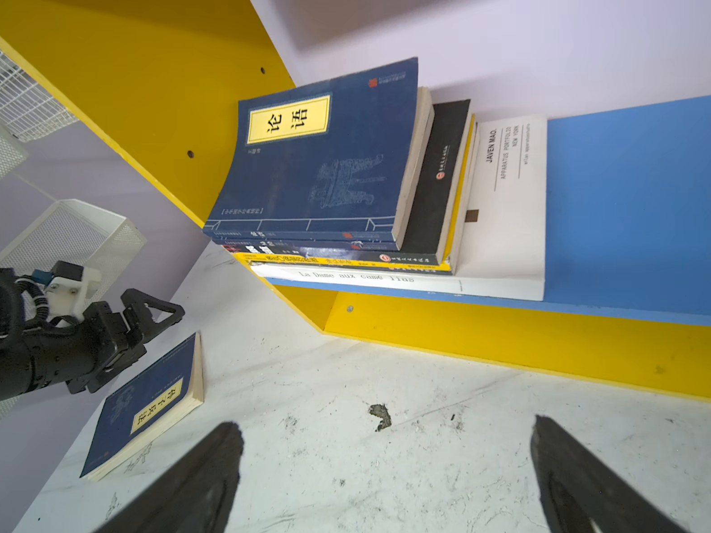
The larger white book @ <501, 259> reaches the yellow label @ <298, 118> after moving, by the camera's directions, 16 centimeters left, 11 centimeters up and 5 centimeters forward.
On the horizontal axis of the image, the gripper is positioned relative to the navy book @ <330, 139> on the right.
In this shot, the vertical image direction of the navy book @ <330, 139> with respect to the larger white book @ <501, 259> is up.
